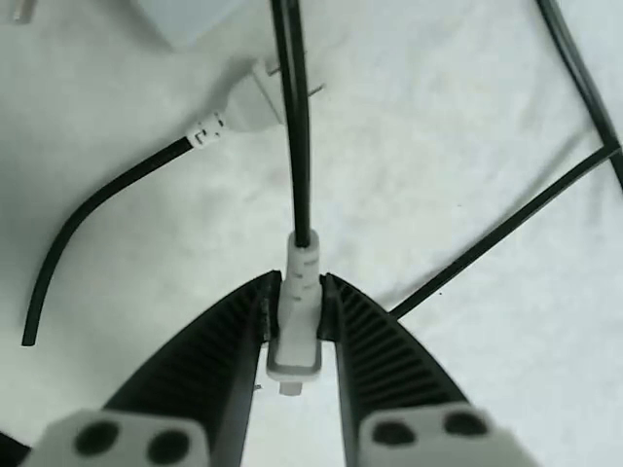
Input: How far apart, point to point, are the surface at <533, 264> and the surface at <461, 271> in cm? Leave out the unit.
Output: 3.1
Input: Between the surface at <563, 286> and the surface at <488, 165>, what's the distance in cm? Leave out the unit.
Output: 6.9
Input: The surface at <551, 269> — depth in cm? Leave out the unit.
Output: 19.3
Input: How far back from the lens is the surface at <533, 264> in cm? Leave out the unit.
Output: 19.2
Input: How far is the surface at <294, 110> from where the picture was taken in cm? Leave out the unit.
Output: 9.7
Input: How far back from the lens is the surface at <563, 286> in cm? Leave out the unit.
Output: 19.6
Input: Along the viewing direction, how far away is the surface at <565, 431> in cm? Leave out the unit.
Output: 23.0
